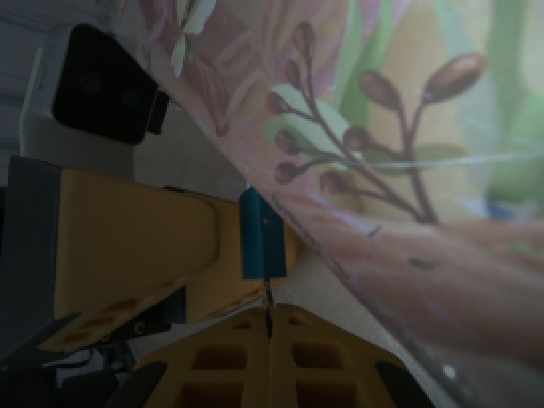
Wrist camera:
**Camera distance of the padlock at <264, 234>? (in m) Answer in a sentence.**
It's about 0.087 meters away.

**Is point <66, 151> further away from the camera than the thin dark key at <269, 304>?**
Yep.

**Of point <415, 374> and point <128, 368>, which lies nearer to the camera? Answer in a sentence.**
It's point <415, 374>.

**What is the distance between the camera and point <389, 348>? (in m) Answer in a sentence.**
I'd say 0.123 meters.

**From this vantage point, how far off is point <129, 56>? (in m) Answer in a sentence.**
Its depth is about 0.145 meters.

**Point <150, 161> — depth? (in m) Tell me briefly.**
0.357 meters.

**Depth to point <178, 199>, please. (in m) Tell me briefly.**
Roughly 0.082 meters.

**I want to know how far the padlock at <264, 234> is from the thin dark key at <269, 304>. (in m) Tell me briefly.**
Roughly 0.020 meters in a straight line.

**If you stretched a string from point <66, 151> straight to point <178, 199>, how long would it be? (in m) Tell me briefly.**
Just about 0.083 meters.

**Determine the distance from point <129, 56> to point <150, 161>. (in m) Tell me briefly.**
Roughly 0.223 meters in a straight line.

